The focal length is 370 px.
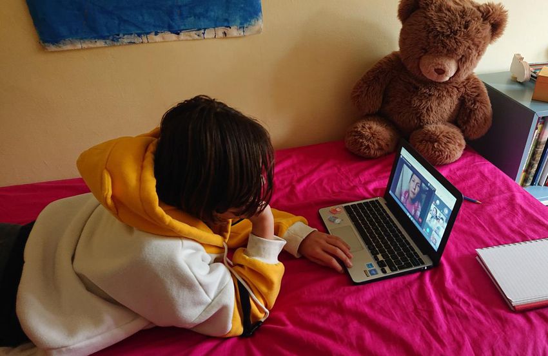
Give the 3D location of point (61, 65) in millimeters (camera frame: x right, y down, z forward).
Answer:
(-651, -344, 1146)

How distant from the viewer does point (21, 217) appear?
1.07m

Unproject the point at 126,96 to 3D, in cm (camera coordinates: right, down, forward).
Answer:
(-49, -27, 124)

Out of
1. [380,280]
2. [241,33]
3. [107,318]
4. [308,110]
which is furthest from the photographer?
[308,110]

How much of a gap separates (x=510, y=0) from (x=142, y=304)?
1494 mm

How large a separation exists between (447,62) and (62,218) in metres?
1.11

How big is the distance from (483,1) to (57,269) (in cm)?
146

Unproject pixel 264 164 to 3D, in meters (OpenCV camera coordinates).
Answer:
(-0.02, -0.02, 0.68)

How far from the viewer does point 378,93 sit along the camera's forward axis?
50.3 inches

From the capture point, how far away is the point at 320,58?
1.29m

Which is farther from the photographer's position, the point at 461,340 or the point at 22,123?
the point at 22,123

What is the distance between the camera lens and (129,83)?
1.21 metres

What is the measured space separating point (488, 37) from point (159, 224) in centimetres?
109

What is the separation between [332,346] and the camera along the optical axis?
2.31 ft

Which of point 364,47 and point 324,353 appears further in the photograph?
point 364,47

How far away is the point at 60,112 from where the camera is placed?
1.22 metres

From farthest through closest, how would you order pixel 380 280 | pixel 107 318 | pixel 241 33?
pixel 241 33 → pixel 380 280 → pixel 107 318

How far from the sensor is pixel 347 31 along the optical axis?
1.26 meters

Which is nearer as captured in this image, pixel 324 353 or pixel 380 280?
pixel 324 353

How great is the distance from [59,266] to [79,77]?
70 centimetres

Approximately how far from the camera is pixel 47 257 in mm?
732

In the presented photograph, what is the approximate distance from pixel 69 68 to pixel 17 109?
0.22 metres

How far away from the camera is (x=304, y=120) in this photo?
140 centimetres
